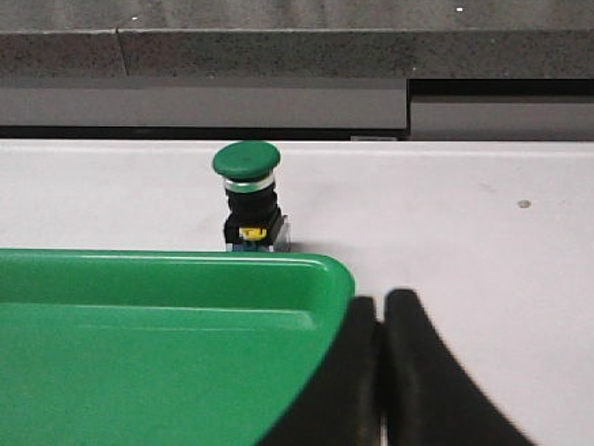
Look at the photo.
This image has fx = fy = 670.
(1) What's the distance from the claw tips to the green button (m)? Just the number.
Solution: 0.272
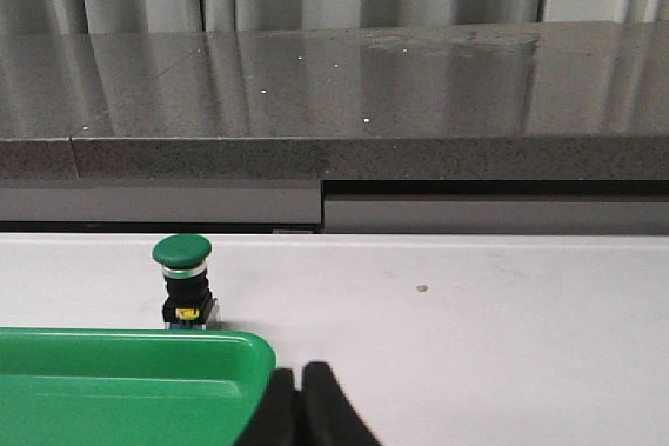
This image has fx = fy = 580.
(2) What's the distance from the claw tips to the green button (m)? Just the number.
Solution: 0.273
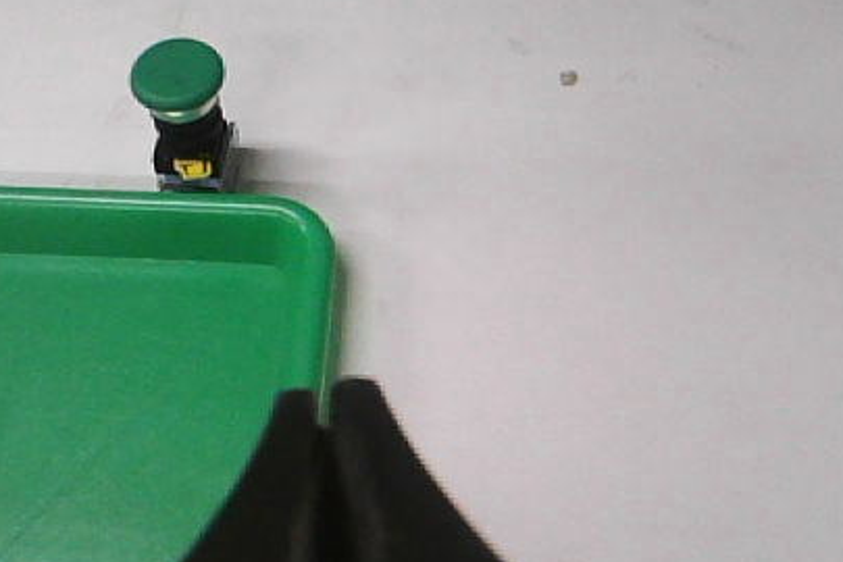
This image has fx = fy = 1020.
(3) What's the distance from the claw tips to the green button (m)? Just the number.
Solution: 0.307
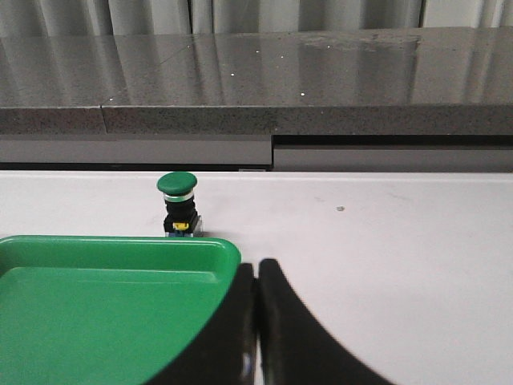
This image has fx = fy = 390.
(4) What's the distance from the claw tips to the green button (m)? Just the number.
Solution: 0.273
